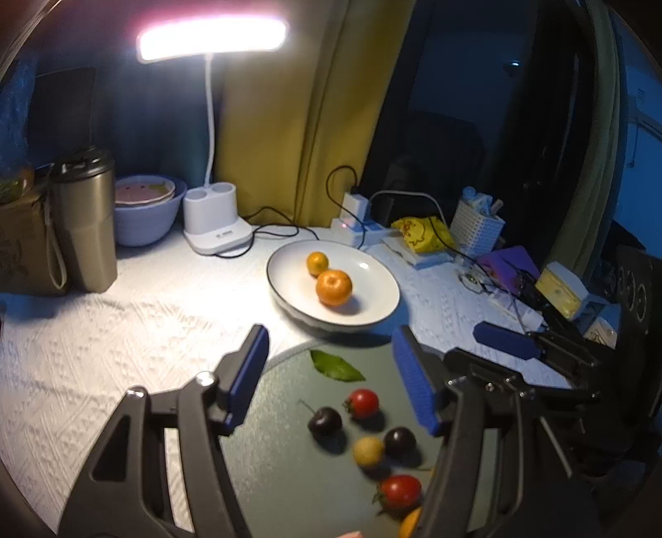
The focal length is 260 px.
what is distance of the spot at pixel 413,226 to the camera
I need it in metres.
0.466 metres
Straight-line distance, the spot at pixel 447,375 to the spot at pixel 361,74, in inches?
16.6 inches
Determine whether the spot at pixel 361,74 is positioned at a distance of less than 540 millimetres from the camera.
yes
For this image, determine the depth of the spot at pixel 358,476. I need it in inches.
5.9 inches
